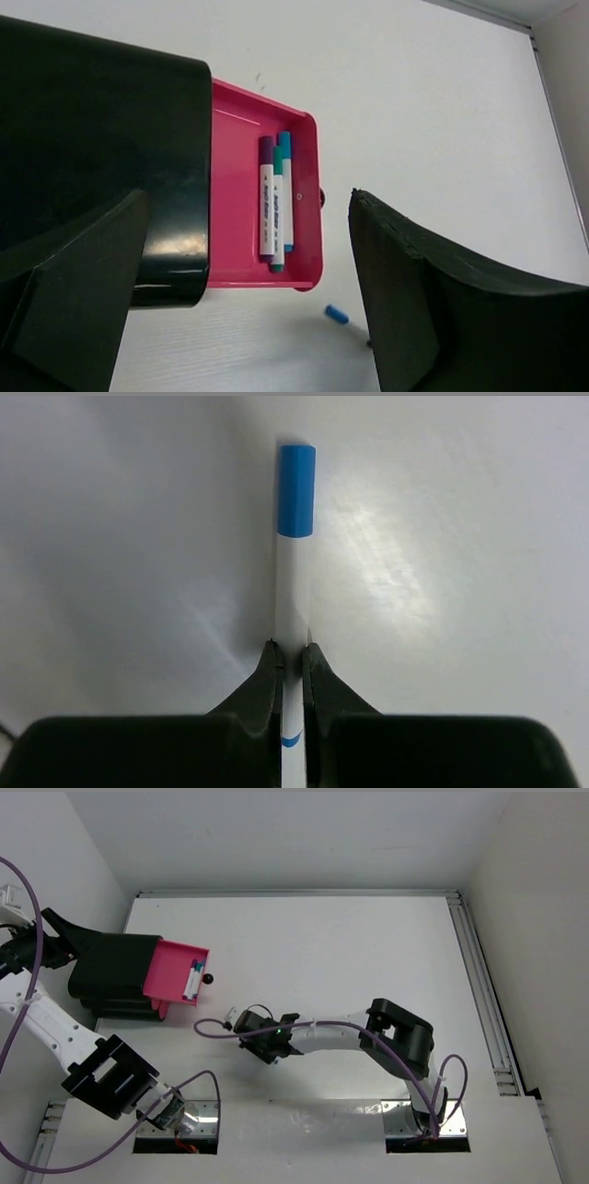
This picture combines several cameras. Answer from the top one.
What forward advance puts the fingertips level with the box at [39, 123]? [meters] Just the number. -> 0.105
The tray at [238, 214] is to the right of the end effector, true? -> no
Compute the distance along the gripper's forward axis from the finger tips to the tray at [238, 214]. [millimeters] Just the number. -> 126
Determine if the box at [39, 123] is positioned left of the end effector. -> yes
